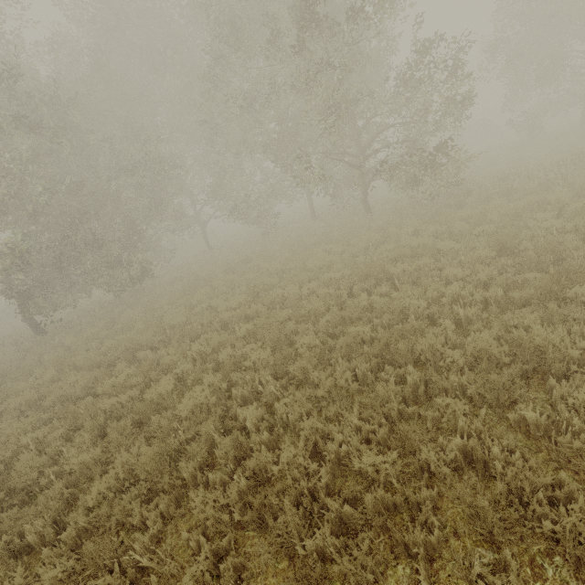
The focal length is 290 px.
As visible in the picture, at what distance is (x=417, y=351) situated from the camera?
4762 mm

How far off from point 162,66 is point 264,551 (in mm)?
22454

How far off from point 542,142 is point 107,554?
2732 cm

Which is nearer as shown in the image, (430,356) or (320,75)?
(430,356)

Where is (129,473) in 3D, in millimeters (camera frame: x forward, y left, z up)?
(4840, 2700, -2987)

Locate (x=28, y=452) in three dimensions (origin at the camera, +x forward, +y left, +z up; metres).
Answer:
(6.34, 5.72, -3.46)

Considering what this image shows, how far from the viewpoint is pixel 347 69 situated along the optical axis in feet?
31.8

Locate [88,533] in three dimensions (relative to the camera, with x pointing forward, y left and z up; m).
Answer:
(4.24, 2.96, -3.49)

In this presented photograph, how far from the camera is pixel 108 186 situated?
15094mm

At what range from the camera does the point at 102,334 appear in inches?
479

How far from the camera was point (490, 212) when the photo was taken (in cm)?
980

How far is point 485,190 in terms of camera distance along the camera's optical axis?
475 inches

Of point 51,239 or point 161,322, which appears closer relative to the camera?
point 161,322

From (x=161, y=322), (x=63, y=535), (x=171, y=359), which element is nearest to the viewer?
(x=63, y=535)

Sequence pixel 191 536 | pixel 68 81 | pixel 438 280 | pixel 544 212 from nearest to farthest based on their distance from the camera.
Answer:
pixel 191 536
pixel 438 280
pixel 544 212
pixel 68 81

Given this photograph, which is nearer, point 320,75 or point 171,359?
point 171,359

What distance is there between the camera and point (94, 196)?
15.8 metres

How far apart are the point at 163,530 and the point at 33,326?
1705 centimetres

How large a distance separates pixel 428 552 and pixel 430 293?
4.86 meters

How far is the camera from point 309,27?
898 cm

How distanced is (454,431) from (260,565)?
278cm

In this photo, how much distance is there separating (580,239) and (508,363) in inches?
204

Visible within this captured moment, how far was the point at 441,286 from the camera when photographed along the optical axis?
6.77 metres
